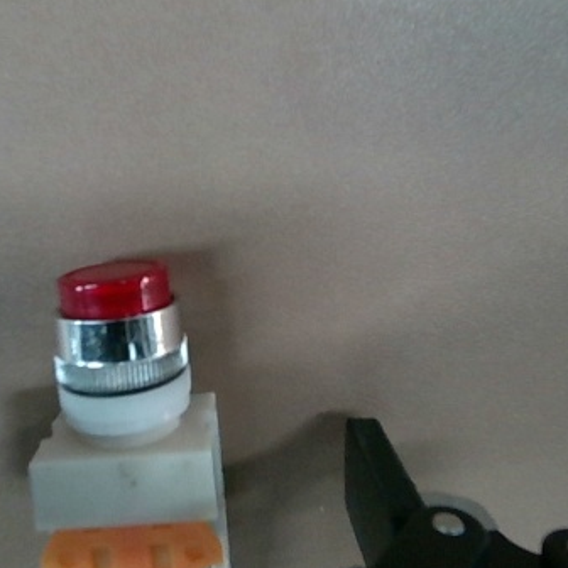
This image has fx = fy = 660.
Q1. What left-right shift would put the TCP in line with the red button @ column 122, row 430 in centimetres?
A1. Estimate: 0.7 cm to the left.

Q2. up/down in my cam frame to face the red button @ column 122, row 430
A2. Up from the camera's view.

